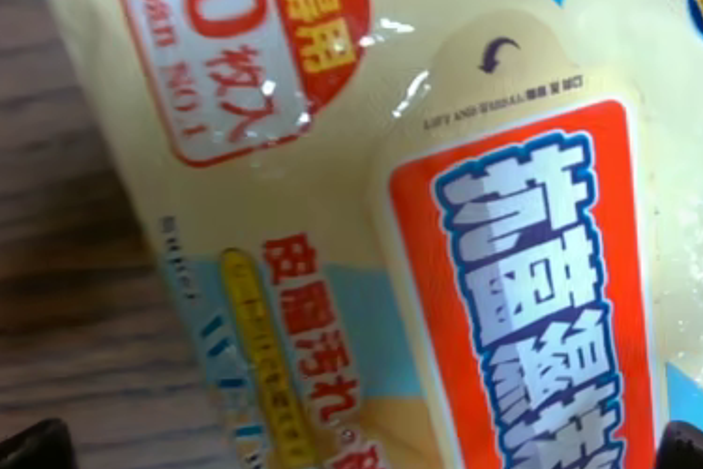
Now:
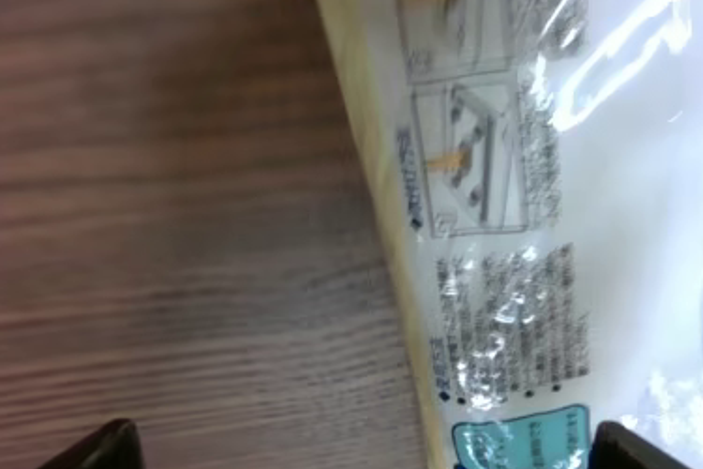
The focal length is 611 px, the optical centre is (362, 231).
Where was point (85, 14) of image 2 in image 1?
[32, 270]
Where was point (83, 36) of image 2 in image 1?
[27, 294]
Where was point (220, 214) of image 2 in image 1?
out of view
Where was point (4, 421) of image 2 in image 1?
out of view
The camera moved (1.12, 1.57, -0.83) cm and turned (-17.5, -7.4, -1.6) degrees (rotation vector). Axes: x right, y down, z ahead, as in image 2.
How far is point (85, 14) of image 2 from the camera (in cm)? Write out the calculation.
Same point in image 1: (32, 270)
Lens distortion: small
Corrected for the turn = (32, 270) rotated by (17.5, 7.4, 1.6) degrees = (122, 75)
Parallax in y = 75 - 14 = 61 px
Pixels from centre = 75 - 231 = -156 px
Depth = (focal length * move down - pixels from centre * move ahead) / parallax = (611 * 1.57 - (-156) * (-0.83)) / 61 = (959.27 - 129.48) / 61 = 829.79 / 61 = 13.6 cm
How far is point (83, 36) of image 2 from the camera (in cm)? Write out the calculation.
Same point in image 1: (27, 294)
Lens distortion: small
Corrected for the turn = (27, 294) rotated by (17.5, 7.4, 1.6) degrees = (120, 99)
Parallax in y = 99 - 36 = 63 px
Pixels from centre = 99 - 231 = -132 px
Depth = (focal length * move down - pixels from centre * move ahead) / parallax = (611 * 1.57 - (-132) * (-0.83)) / 63 = (959.27 - 109.56) / 63 = 849.71 / 63 = 13.5 cm
